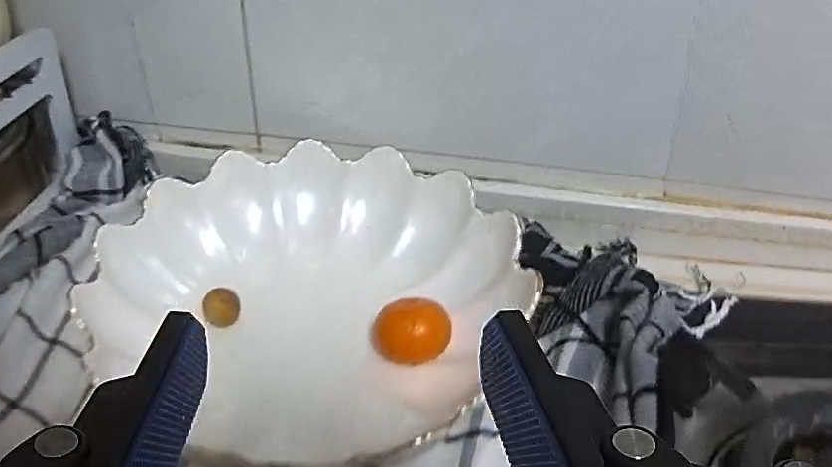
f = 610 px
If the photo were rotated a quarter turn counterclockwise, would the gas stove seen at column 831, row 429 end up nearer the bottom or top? top
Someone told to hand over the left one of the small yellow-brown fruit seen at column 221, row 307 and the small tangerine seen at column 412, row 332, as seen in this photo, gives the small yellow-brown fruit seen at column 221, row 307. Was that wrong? no
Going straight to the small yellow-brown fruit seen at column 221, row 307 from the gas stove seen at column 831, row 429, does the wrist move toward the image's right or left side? left
